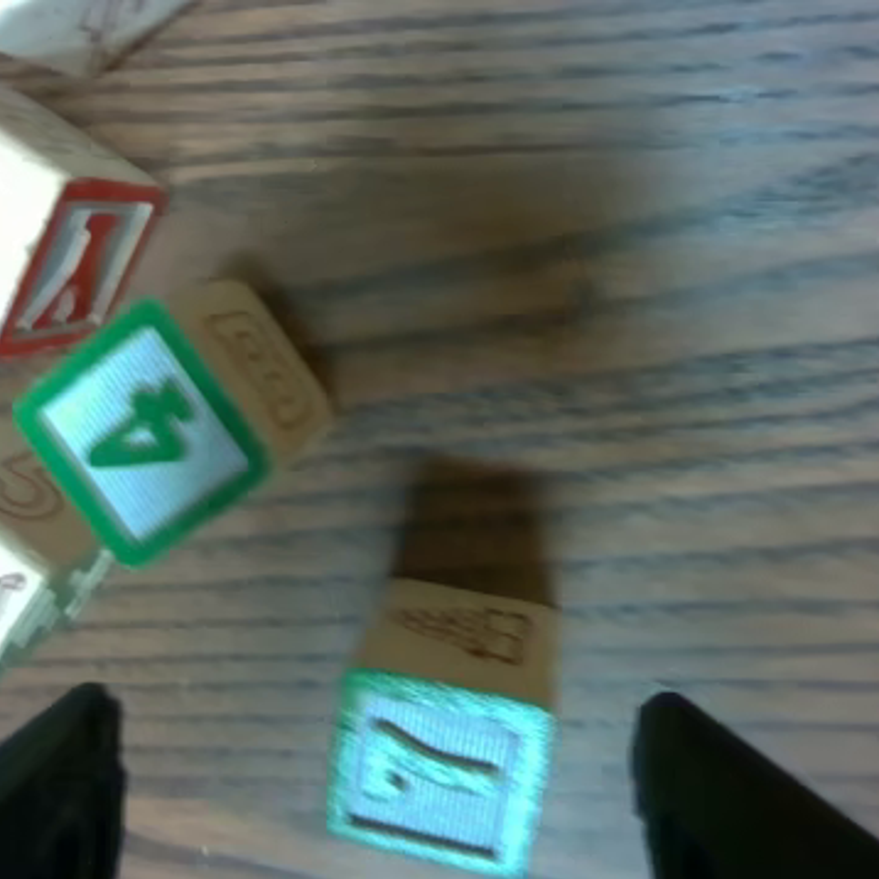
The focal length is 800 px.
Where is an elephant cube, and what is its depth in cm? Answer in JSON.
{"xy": [445, 688], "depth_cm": 10.8}
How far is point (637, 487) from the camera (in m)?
0.126
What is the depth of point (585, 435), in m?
0.126
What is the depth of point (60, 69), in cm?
11.9
